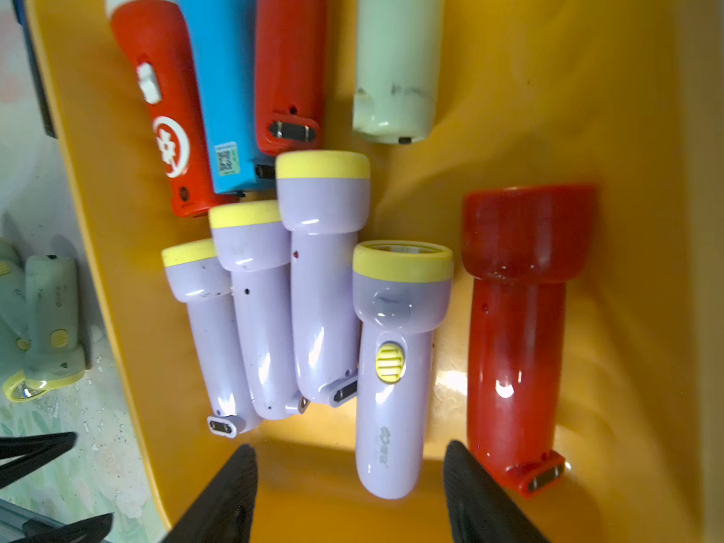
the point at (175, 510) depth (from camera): 7 in
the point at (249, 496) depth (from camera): 3 in
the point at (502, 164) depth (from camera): 6 in
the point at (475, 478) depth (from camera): 3 in
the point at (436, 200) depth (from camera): 6 in
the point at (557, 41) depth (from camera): 5 in
